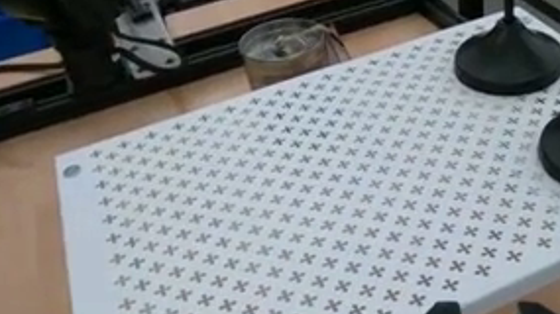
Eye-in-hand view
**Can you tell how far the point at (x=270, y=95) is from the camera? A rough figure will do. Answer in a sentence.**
The range from the camera to the point at (x=270, y=95) is 41 centimeters.

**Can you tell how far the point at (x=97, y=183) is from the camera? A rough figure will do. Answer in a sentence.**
The range from the camera to the point at (x=97, y=183) is 38 centimeters.

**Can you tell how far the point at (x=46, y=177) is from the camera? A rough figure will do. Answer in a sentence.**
The range from the camera to the point at (x=46, y=177) is 65 centimeters.

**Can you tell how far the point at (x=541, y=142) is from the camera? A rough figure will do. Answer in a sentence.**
The range from the camera to the point at (x=541, y=142) is 31 centimeters.

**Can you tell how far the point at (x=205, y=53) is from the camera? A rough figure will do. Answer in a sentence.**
The range from the camera to the point at (x=205, y=53) is 75 centimeters.

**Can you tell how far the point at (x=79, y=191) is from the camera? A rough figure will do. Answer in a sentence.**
The range from the camera to the point at (x=79, y=191) is 37 centimeters.

